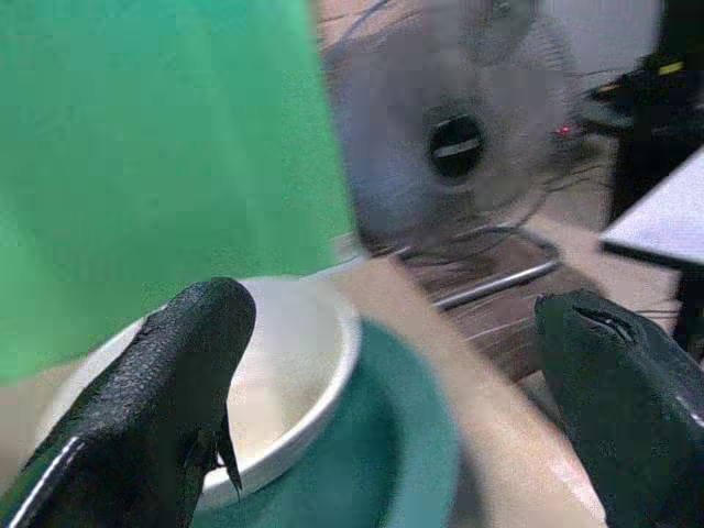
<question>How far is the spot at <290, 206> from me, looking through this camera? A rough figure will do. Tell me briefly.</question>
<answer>From the lens, the spot at <290, 206> is about 15 inches away.</answer>
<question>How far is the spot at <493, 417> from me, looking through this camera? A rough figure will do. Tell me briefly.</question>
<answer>From the lens, the spot at <493, 417> is about 9 inches away.</answer>
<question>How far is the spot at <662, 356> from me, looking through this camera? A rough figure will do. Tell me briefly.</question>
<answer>From the lens, the spot at <662, 356> is about 3 inches away.</answer>
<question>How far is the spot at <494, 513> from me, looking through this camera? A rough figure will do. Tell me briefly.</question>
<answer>From the lens, the spot at <494, 513> is about 8 inches away.</answer>
